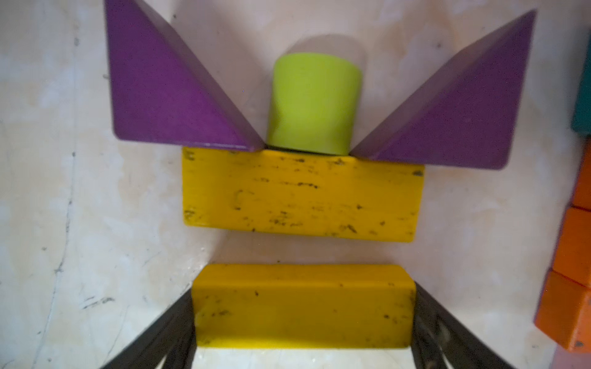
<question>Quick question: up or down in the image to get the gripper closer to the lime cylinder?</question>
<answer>Up.</answer>
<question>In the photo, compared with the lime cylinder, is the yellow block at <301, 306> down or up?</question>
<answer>Down.</answer>
